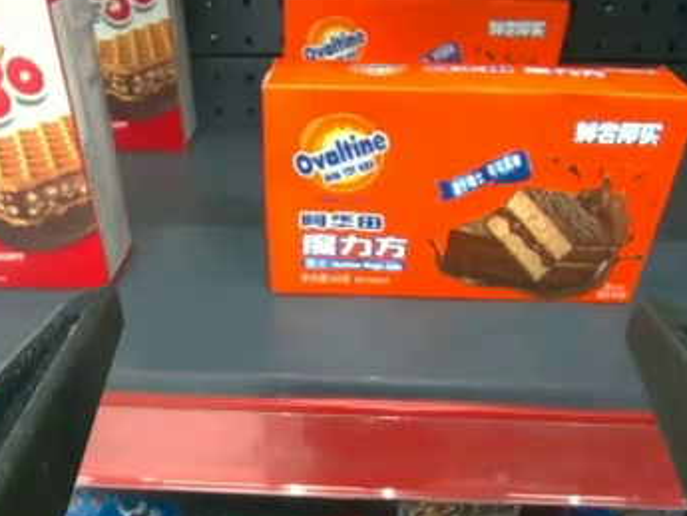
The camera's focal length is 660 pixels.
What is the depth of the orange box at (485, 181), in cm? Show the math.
Real size ≈ 16.6 cm
Edges: (265, 176), (669, 187)
Size in the image = √((669 - 265)² + (187 - 176)²) = 404 px
Distance from the camera = focal length × real size / size in the image = 660 × 16.6 / 404 = 27.1 cm
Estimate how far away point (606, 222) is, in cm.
28.0
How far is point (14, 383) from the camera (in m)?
0.095
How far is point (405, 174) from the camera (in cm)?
27.0
